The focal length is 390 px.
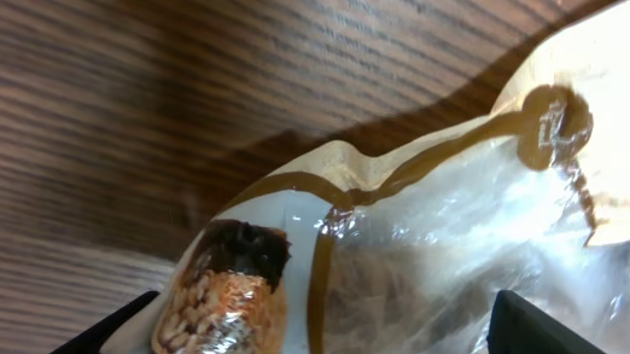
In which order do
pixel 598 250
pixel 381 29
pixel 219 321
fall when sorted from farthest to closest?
pixel 598 250
pixel 381 29
pixel 219 321

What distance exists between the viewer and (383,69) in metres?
0.101

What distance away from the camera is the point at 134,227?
10.5 cm

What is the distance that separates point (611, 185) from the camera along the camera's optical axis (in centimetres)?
11.8

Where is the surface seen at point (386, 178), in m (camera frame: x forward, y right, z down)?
(0.102, 0.019, 0.000)

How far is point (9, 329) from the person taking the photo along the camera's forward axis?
110mm

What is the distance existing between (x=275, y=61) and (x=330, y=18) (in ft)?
0.055

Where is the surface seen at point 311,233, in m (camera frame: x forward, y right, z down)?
(0.095, -0.001, 0.014)

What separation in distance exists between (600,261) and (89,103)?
0.162 metres

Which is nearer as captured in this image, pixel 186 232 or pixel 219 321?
pixel 219 321

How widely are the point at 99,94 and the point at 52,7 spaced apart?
0.066ft

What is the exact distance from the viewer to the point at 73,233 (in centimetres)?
10.4

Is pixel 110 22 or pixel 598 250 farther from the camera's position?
pixel 598 250

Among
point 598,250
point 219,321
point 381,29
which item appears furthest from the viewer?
point 598,250

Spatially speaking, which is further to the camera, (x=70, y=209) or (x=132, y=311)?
(x=70, y=209)

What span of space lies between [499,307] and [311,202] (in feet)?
0.160

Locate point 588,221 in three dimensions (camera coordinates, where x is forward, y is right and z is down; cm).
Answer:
(12.1, 8.7, 1.4)

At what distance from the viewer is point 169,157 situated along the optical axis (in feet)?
0.331

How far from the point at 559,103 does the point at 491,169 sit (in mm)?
27

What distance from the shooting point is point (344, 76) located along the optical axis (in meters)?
0.100

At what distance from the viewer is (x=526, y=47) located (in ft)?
0.344

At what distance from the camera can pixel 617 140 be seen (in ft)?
0.371

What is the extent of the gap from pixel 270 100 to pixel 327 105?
0.015 m
